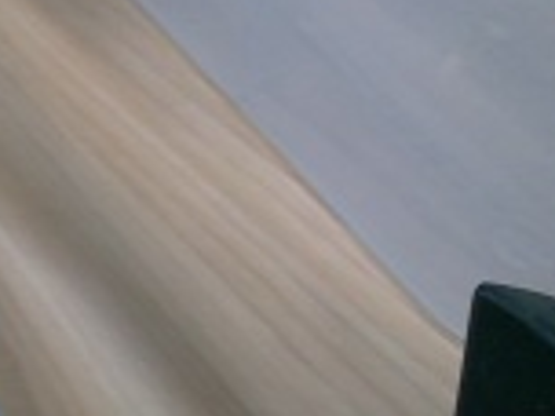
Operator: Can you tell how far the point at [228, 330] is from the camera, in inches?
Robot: 6.3 inches
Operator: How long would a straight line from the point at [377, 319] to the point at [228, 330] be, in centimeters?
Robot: 3.1 centimeters
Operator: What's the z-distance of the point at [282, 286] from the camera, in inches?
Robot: 6.6 inches
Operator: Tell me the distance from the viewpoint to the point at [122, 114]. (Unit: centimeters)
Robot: 18.3 centimeters
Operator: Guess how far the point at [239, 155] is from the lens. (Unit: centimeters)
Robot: 18.4 centimeters
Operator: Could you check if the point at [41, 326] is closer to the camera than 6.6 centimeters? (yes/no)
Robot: No
